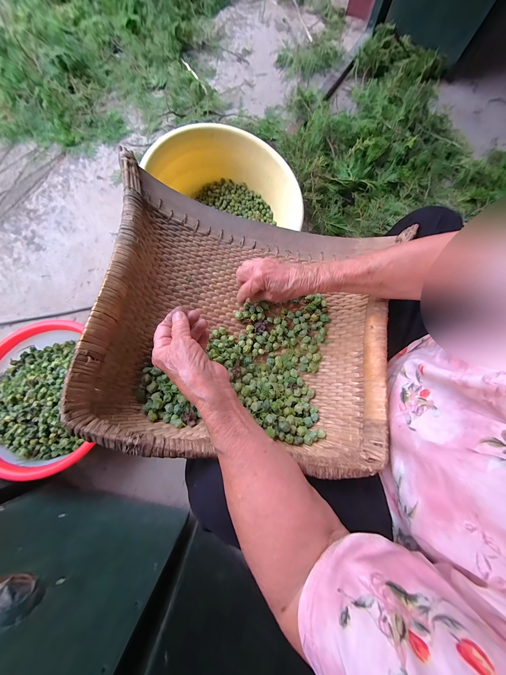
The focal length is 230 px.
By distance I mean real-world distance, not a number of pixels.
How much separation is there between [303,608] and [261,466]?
4.07 inches

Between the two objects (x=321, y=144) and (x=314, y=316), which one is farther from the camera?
(x=321, y=144)

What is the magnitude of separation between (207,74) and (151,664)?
5.685 ft

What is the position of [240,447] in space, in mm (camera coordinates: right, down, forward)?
(-12, 111, 227)

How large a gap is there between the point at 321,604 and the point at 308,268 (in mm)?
350

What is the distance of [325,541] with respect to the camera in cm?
21.3

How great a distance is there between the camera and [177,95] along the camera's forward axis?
925 millimetres

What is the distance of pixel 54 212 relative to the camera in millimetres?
809

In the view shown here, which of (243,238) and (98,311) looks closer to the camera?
(98,311)

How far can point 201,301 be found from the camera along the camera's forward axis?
1.339ft

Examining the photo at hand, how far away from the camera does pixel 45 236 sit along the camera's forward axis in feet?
2.570

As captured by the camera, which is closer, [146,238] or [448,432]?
[448,432]

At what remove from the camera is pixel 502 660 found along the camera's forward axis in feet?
0.405

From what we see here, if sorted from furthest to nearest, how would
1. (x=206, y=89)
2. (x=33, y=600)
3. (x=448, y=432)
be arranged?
(x=206, y=89)
(x=33, y=600)
(x=448, y=432)

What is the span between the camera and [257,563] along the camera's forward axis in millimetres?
200

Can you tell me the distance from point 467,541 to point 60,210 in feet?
4.035

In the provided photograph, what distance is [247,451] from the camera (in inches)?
8.93

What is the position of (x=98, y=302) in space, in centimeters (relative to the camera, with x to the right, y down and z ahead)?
(-18.6, -4.2, 27.2)

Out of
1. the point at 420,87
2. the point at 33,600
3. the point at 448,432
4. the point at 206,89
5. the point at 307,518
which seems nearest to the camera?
the point at 307,518

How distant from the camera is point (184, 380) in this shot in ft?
0.772

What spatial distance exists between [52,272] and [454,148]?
5.308 ft

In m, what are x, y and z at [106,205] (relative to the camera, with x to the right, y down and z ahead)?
(-0.533, -0.480, 0.817)

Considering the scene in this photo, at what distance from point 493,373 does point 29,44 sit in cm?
182.7
